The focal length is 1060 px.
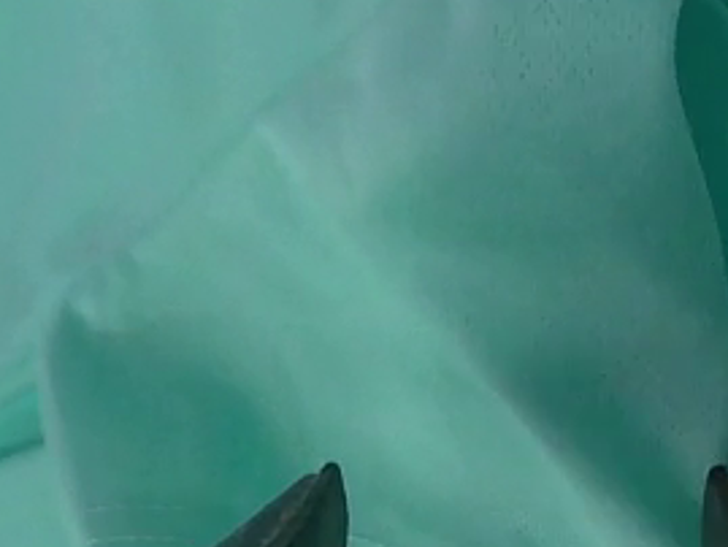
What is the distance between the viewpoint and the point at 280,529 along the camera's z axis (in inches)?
4.78

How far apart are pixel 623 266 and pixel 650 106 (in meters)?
0.022

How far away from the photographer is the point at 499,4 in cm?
14.7

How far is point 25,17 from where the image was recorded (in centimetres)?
27.0

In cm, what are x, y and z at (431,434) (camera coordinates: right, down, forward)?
(1.2, 2.8, 18.3)

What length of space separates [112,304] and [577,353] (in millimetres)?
126

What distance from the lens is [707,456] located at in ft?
0.471

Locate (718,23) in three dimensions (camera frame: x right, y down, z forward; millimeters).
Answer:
(49, -35, 143)

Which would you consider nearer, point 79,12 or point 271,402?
point 271,402

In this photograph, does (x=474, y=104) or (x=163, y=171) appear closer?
(x=474, y=104)

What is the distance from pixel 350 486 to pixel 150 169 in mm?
85

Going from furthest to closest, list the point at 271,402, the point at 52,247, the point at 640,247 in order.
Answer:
the point at 52,247, the point at 271,402, the point at 640,247

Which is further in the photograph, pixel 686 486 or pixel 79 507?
pixel 79 507

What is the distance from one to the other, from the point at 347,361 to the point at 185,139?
67 mm

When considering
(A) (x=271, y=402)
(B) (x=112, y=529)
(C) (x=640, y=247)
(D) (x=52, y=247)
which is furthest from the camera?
(D) (x=52, y=247)

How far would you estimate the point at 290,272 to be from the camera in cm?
20.1

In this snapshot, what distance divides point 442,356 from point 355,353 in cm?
2.8

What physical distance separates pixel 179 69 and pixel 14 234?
84 mm

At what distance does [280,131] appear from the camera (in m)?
0.180

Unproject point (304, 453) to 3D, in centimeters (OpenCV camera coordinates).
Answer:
(-1.1, 3.6, 21.3)

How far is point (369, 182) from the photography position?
16.4 centimetres

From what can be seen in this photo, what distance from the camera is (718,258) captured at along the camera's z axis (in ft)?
0.457

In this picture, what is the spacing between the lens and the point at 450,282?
16.0cm
